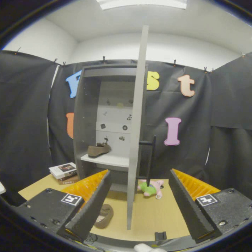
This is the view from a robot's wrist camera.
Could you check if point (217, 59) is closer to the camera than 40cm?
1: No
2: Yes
1
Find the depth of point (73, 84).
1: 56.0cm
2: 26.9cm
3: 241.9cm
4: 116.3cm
4
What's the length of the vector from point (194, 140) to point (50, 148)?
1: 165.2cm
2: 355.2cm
1
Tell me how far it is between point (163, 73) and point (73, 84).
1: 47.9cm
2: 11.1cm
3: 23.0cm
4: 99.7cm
4
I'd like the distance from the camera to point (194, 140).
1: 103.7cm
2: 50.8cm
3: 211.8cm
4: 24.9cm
1
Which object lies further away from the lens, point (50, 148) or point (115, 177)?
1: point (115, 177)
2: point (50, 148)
2
